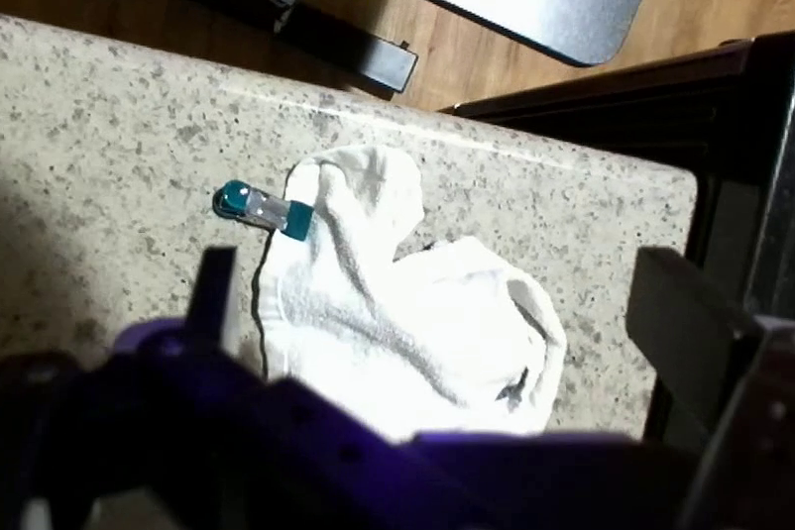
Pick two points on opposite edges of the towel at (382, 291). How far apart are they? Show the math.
Actual size ≈ 17.4 cm
Endpoints: (266, 256), (565, 347)
Size in pixels = √((565 − 266)² + (347 − 256)²) = 313 px
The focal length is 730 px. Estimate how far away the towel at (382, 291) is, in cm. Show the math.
Distance = focal length × actual size / size in pixels = 730 × 17.4 / 313 = 40.6 cm
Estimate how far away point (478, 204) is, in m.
0.44
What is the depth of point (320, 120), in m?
0.43
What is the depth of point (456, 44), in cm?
135.5
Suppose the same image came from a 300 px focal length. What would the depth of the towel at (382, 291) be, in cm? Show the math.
Distance = focal length × actual size / size in pixels = 300 × 17.4 / 313 = 16.7 cm
